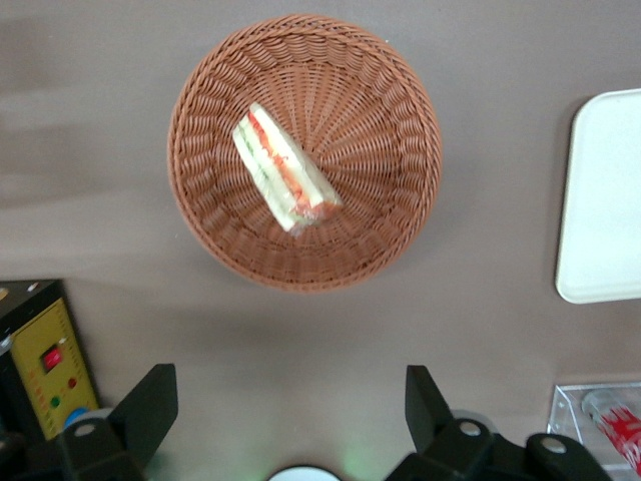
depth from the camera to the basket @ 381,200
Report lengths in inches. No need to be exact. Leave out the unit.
18
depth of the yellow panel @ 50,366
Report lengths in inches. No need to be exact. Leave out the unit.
19
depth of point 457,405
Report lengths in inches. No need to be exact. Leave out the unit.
24
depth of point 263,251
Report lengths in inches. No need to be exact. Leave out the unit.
19
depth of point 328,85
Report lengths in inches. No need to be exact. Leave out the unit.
17
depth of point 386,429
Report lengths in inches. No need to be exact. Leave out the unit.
24
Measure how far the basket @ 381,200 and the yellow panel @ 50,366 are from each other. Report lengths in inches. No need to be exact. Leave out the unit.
18
